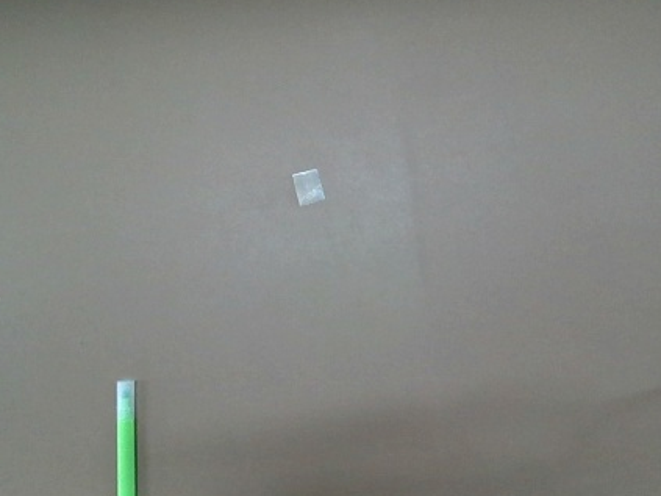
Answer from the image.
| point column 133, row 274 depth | 57cm. |
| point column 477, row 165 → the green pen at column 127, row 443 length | 41cm. |
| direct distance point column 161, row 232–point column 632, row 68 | 46cm. |
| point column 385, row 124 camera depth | 57cm. |
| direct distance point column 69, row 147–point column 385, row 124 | 30cm. |
